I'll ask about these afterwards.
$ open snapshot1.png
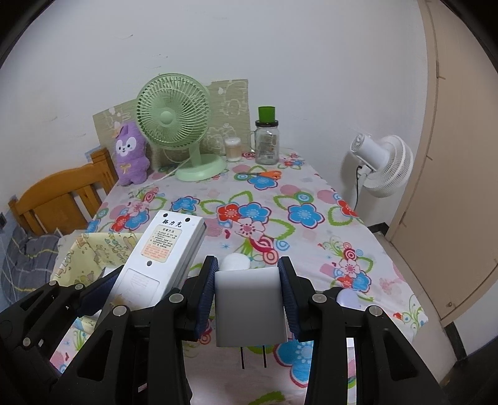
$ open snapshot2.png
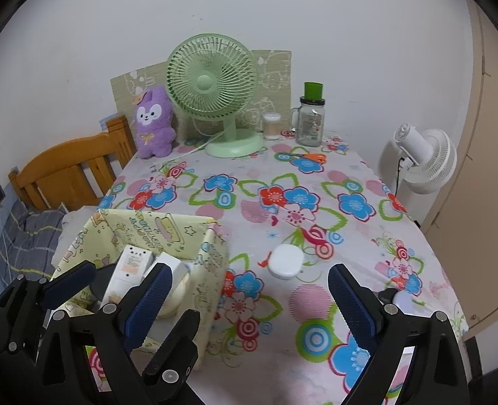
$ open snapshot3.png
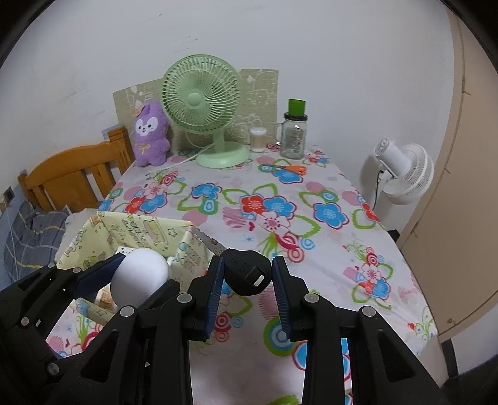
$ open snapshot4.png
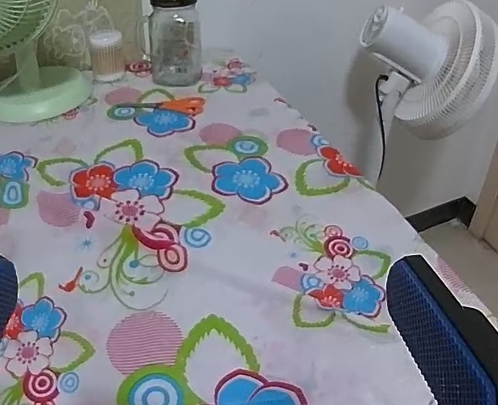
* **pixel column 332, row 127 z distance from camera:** 40.9 inches.
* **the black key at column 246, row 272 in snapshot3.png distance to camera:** 4.5 inches.
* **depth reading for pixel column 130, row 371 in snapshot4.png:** 12.0 inches.
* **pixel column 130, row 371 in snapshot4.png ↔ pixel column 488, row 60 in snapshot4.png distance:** 29.2 inches.
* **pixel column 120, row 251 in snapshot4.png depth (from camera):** 15.8 inches.
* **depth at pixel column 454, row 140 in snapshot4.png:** 49.1 inches.
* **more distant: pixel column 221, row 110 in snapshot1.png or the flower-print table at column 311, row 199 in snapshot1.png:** Pixel column 221, row 110 in snapshot1.png.
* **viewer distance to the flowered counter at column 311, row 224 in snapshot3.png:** 14.2 inches.
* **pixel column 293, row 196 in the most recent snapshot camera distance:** 18.5 inches.
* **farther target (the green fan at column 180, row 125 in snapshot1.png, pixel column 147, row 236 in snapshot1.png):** The green fan at column 180, row 125 in snapshot1.png.
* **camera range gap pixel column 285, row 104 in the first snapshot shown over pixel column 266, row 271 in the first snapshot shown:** 20.4 inches.
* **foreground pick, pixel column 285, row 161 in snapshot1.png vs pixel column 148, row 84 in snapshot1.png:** Pixel column 148, row 84 in snapshot1.png.
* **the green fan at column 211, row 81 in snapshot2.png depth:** 14.5 inches.
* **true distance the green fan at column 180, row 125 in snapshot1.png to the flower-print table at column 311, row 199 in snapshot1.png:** 14.6 inches.
